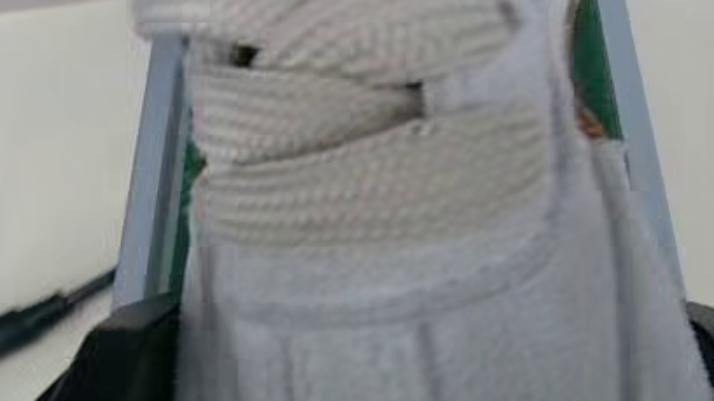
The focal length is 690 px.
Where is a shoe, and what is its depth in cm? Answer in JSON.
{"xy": [422, 382], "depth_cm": 6.3}
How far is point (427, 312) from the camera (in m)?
0.064
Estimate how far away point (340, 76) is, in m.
0.065
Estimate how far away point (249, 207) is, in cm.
6.7
